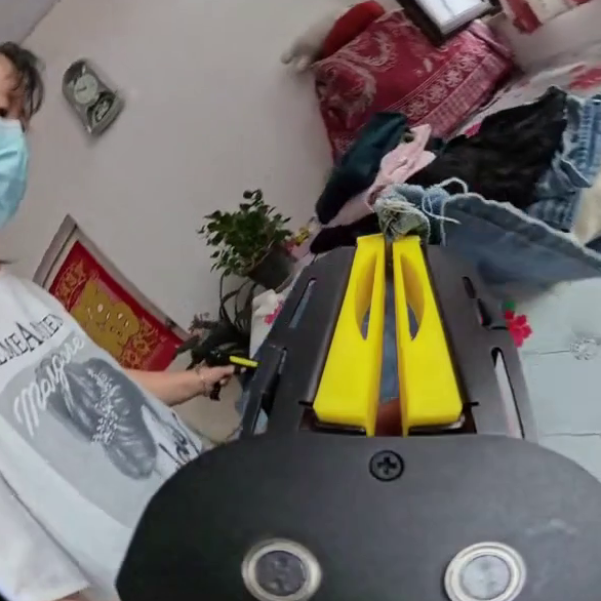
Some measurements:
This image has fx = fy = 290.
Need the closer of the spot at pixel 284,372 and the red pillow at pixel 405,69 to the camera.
The spot at pixel 284,372
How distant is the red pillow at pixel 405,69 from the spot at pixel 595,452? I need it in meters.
1.333 m
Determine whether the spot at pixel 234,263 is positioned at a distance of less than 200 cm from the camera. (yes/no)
Yes
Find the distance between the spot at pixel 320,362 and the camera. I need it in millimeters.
76 mm
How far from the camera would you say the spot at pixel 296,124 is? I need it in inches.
52.1 in
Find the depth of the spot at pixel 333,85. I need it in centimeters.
103.5 cm
